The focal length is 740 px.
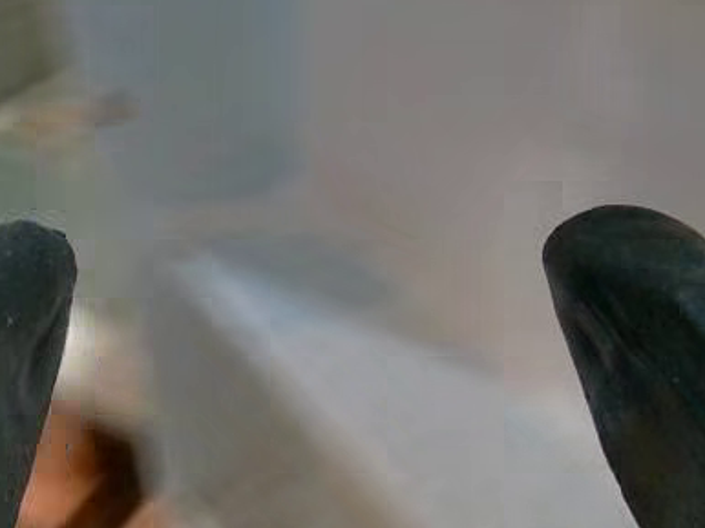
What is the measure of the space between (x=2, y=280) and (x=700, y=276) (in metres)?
0.07

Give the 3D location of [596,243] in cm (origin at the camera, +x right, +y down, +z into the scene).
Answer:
(2.9, -0.3, 9.2)

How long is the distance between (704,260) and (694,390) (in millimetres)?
15

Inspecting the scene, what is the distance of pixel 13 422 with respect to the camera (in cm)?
7.6

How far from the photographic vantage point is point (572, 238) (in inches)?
3.85

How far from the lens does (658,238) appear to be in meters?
0.09

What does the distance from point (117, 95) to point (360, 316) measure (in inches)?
5.16

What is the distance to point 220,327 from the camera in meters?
0.28

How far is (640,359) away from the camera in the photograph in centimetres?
8.3

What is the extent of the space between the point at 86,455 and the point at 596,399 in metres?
0.84

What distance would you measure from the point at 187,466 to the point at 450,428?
0.24m

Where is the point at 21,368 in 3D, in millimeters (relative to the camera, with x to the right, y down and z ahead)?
(-35, 11, 76)

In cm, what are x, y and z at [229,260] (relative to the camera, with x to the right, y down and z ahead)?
(-5.1, -0.2, 30.4)

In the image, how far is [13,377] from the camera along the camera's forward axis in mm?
75

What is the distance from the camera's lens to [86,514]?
84.4cm

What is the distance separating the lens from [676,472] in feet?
0.26

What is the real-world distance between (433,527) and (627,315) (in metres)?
0.15

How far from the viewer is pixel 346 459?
23.4 cm
